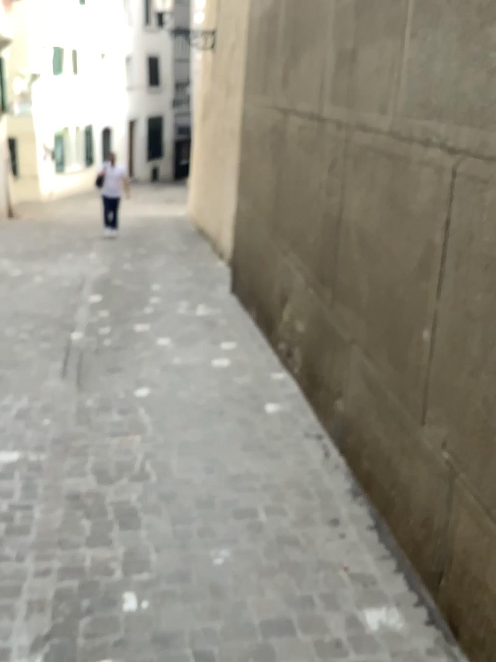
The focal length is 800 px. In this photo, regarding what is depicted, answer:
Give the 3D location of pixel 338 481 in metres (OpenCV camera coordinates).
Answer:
(0.38, 0.64, 3.48)

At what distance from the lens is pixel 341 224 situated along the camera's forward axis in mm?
3798

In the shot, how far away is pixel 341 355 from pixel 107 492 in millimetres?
1230

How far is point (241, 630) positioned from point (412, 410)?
0.93 meters

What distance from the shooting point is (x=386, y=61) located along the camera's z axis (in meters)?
3.10

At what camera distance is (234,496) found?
331cm

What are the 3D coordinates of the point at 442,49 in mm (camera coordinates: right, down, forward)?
(603, -874, 2509)

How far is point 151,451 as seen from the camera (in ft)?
12.4

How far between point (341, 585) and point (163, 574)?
0.59m

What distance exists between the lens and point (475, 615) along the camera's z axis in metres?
2.24

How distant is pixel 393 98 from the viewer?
3009 mm

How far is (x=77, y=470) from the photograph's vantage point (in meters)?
3.56

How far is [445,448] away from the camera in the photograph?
2.46 m

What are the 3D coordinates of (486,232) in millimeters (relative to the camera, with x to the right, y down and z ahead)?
(637, -264, 2171)

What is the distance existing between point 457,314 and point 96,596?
56.5 inches

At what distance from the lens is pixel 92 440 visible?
393 cm
